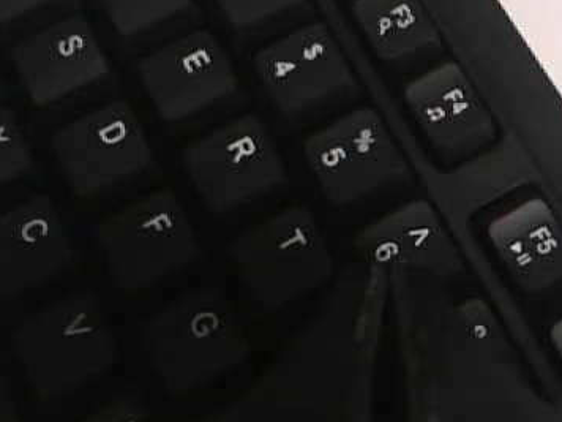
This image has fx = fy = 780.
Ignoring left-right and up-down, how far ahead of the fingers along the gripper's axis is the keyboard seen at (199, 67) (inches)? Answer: 1.6 inches
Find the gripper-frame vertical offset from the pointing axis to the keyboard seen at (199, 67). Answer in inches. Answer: up: 1.4 inches
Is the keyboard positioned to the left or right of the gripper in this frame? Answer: left
